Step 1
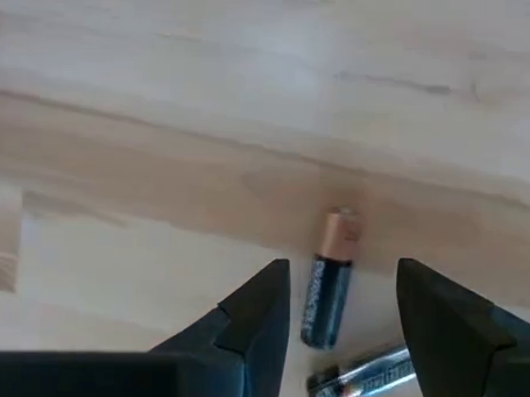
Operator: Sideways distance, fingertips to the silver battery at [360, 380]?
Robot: right: 0.9cm
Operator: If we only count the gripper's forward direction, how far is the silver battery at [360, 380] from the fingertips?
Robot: 1.0cm
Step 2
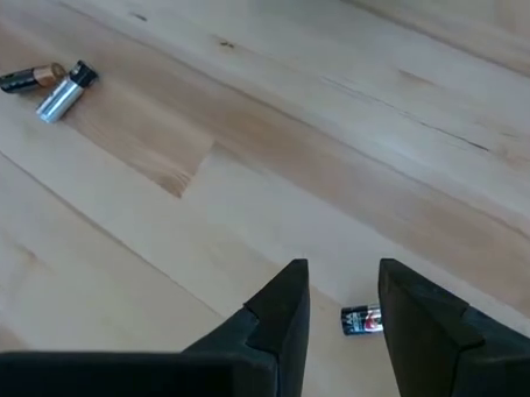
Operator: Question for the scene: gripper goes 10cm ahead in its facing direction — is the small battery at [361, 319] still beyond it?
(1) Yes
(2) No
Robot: (2) No
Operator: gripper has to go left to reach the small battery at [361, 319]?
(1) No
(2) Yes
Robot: (1) No
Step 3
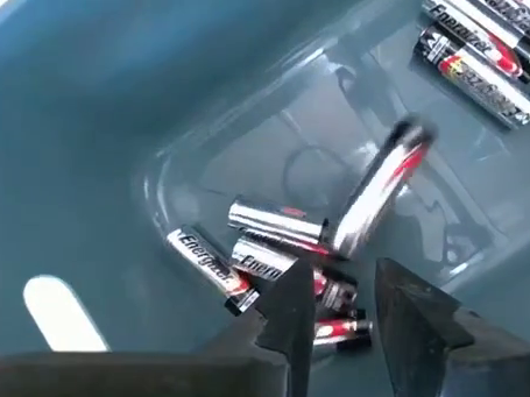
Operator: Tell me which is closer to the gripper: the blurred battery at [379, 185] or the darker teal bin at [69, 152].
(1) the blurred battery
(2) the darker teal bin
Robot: (1) the blurred battery
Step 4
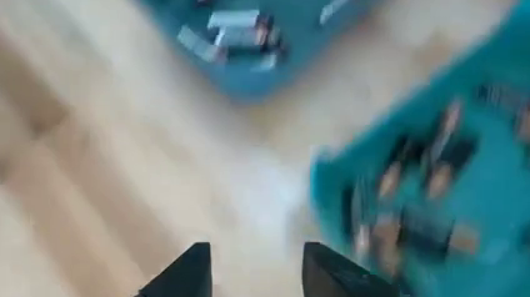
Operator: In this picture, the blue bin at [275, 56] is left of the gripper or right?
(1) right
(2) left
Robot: (1) right
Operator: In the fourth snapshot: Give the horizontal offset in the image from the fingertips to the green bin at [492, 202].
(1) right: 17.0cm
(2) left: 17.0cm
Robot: (1) right: 17.0cm
